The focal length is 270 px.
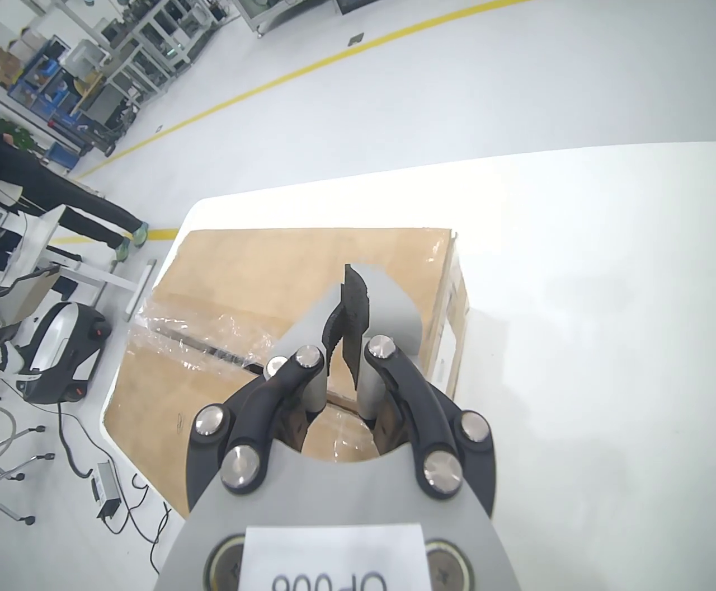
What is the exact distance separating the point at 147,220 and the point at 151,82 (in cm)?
322.0

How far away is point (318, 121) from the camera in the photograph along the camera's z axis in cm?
169.9

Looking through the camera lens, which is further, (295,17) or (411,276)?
(295,17)

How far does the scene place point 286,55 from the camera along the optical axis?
2.318 m

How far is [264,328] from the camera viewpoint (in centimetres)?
21.0

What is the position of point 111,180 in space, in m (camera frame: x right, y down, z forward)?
(-3.136, -1.386, 3.388)

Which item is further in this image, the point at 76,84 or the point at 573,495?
the point at 76,84

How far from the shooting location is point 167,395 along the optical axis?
23.2 cm

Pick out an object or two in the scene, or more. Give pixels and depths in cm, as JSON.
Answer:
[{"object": "box", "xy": [269, 268], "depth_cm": 23.4}]

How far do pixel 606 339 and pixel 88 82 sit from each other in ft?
21.455

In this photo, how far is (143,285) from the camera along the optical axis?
1.915 meters

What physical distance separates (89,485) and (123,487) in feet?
1.223

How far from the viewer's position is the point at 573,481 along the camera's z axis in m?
0.208

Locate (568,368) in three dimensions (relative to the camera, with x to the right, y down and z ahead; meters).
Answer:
(0.209, 0.079, 0.240)

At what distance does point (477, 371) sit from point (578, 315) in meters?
0.113

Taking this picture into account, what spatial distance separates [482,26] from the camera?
4.421 feet

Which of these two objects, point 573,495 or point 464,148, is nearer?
point 573,495

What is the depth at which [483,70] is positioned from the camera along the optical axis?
1.236 m
